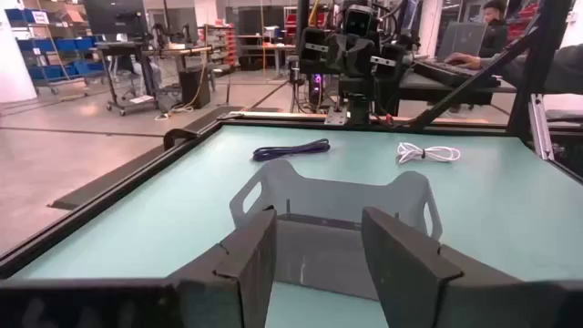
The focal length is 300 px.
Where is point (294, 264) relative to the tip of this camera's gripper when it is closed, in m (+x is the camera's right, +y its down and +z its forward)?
(-0.009, 0.075, 0.173)

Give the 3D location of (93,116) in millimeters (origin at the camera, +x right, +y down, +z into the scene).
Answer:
(-3091, -780, 4504)

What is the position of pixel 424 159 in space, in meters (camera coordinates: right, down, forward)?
(0.260, -0.014, 0.583)

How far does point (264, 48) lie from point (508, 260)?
506.2cm

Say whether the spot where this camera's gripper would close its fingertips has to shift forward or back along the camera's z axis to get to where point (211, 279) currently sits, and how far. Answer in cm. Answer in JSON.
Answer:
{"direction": "back", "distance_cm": 5.3}

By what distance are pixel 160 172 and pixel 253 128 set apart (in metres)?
0.30

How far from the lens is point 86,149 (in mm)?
3261

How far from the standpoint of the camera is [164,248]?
0.37m

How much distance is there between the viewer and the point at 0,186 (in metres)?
2.53

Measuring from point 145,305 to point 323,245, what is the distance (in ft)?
0.79

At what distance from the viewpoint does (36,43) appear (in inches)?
185.98

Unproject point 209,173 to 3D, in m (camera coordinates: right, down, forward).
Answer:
(-0.159, 0.013, 0.554)

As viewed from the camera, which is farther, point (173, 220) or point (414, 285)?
point (173, 220)

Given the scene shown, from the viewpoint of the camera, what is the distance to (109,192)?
18.16 inches

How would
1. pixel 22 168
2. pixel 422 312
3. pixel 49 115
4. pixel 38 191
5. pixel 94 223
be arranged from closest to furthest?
pixel 422 312 → pixel 94 223 → pixel 38 191 → pixel 22 168 → pixel 49 115

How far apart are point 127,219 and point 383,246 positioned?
1.437 feet

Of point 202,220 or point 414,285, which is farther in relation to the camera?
point 202,220

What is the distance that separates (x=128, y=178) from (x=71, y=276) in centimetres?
21.4

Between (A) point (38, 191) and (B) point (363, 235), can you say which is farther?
(A) point (38, 191)

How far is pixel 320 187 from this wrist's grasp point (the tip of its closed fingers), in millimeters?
291

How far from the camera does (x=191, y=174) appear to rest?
0.55 metres

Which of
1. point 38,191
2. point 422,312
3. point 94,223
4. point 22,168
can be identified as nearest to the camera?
point 422,312

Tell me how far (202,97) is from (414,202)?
4.62 m

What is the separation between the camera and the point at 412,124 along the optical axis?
73.8cm

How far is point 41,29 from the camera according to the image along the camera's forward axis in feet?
15.53

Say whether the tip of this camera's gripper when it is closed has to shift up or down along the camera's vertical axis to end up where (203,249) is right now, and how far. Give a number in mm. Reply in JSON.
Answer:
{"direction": "down", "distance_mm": 83}

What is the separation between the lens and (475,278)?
0.06 m
